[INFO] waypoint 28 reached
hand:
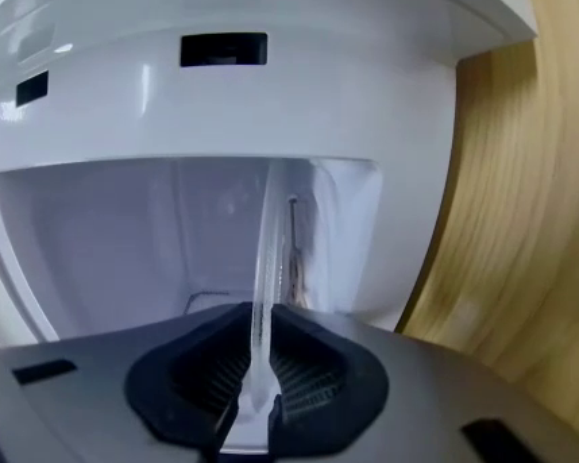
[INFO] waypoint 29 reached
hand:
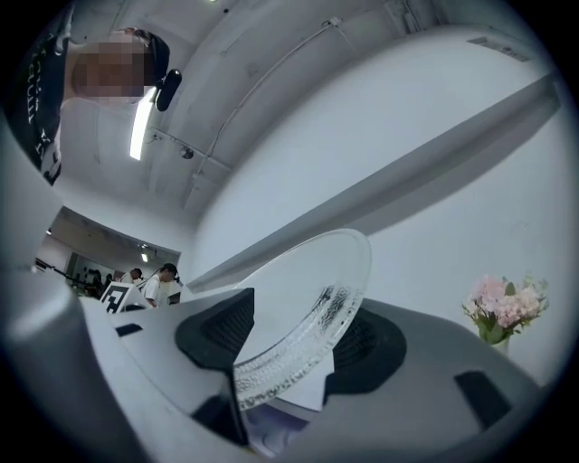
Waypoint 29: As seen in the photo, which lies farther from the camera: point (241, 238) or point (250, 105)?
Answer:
point (250, 105)
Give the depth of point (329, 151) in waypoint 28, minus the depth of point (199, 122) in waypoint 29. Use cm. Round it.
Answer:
-139
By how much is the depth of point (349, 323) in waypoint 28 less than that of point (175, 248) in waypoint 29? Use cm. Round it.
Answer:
222
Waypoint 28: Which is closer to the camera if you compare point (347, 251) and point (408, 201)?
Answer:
point (408, 201)
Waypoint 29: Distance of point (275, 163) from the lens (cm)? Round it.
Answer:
103
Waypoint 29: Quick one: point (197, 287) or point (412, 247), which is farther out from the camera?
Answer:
point (197, 287)
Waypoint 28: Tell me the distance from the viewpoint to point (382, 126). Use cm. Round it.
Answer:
7
